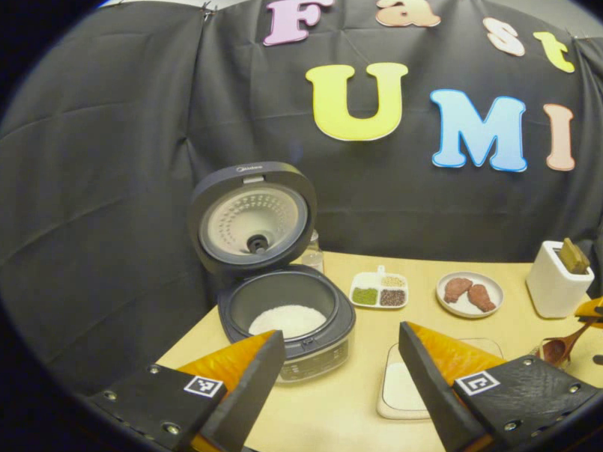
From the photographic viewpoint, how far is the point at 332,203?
932 millimetres

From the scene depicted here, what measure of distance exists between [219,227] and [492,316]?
0.76 m

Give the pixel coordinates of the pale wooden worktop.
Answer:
[339, 421]

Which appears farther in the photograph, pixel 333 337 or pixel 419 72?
pixel 419 72

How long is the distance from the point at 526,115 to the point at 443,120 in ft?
1.28

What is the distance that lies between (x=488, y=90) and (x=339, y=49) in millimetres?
609

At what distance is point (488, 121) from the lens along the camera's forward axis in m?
0.59

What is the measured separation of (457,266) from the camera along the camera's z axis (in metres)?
0.76

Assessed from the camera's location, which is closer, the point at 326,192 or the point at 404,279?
the point at 404,279

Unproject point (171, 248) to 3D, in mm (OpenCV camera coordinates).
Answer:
(-590, 115, 960)

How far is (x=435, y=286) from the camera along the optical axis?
679 mm

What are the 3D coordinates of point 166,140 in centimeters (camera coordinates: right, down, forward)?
(-62.1, -41.6, 88.6)

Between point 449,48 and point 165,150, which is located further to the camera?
point 165,150

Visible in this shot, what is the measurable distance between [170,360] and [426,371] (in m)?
0.64

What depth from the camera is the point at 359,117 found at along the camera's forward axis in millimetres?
770

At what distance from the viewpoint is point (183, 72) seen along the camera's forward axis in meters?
0.84

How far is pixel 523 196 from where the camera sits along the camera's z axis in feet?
2.09

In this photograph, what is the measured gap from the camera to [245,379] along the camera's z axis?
3.46 inches
